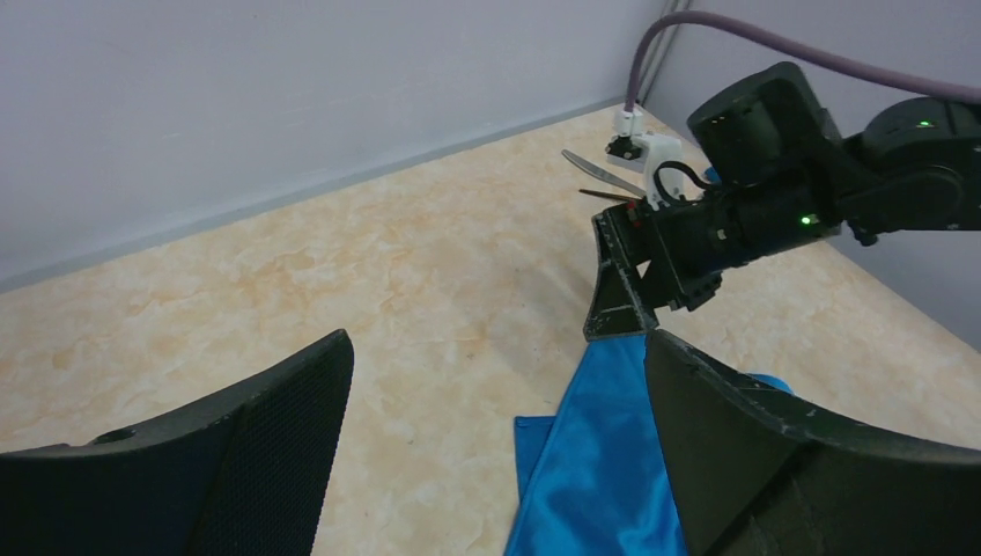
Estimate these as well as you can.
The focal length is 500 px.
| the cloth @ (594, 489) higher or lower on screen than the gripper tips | lower |
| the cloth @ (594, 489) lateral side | right |
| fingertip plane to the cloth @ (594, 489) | 5.3 cm |
